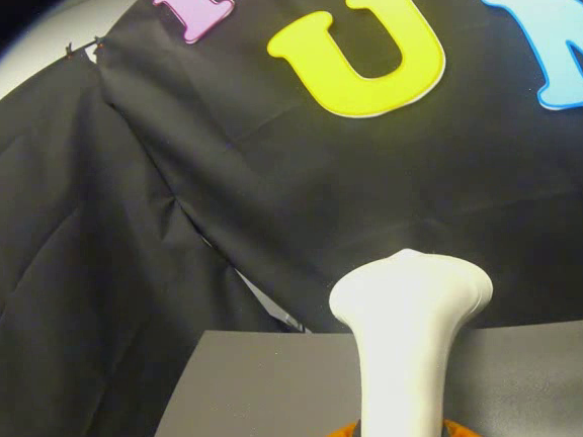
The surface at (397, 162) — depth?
Approximately 24.1 inches.

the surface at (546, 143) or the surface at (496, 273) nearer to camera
The surface at (546, 143).

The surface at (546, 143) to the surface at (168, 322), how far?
Approximately 38.5 inches.

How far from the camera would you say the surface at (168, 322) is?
Approximately 32.7 inches.

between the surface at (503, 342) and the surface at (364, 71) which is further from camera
The surface at (364, 71).

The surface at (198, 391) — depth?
Approximately 13.8 inches.

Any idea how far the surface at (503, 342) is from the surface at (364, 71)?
Approximately 21.9 inches.

